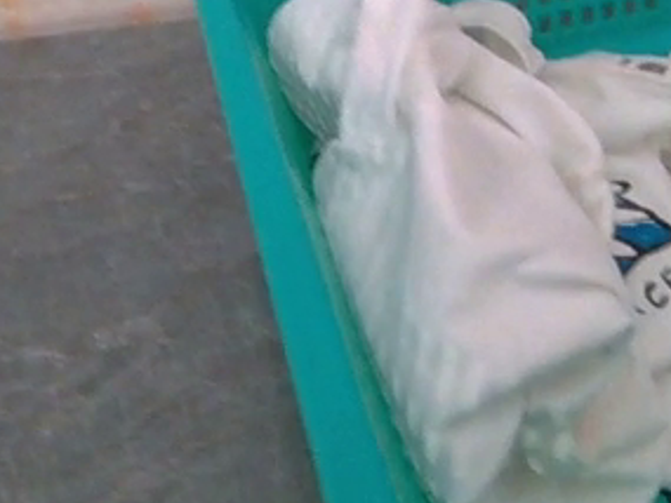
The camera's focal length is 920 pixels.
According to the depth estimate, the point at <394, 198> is 0.268 m from the camera.
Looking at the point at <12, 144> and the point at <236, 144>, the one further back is the point at <12, 144>.
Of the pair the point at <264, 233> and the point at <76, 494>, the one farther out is the point at <76, 494>.
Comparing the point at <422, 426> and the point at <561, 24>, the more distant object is the point at <561, 24>.
